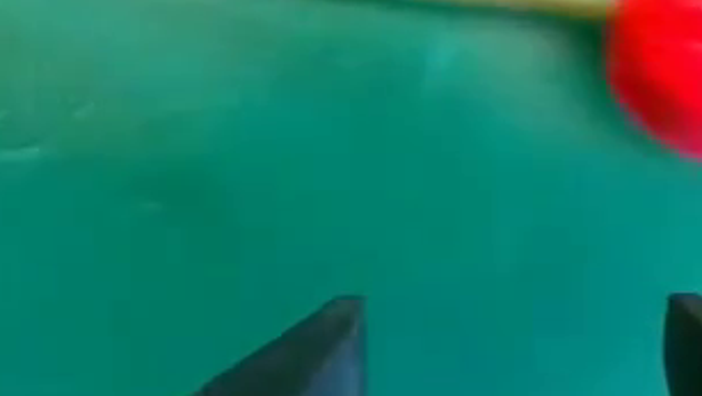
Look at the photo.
Measured from the camera, the closer of the surface at x=245, y=371 and the surface at x=170, y=44 is the surface at x=245, y=371.
The camera is separated from the surface at x=165, y=365 by 13.7 cm.
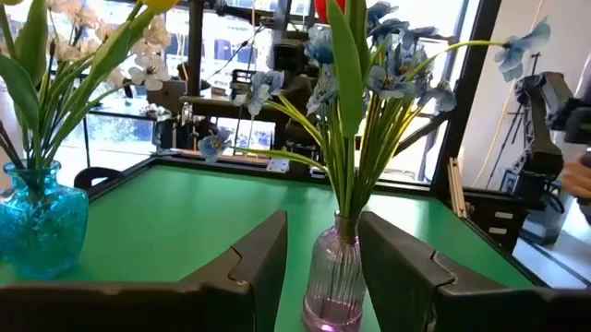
Measured from the camera, the closer of the surface at x=464, y=87 and the pink vase near x=334, y=286 is the pink vase near x=334, y=286.
The camera is separated from the surface at x=35, y=195 by 31.3 cm.
